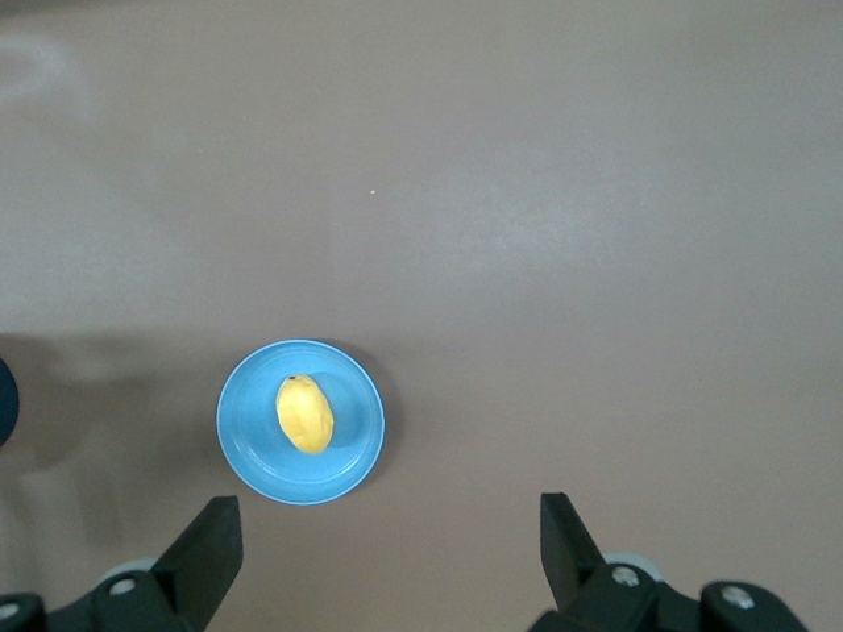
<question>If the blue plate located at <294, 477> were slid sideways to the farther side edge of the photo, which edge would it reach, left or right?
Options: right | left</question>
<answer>right</answer>
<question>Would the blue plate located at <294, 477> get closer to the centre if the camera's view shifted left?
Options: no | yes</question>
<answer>yes</answer>
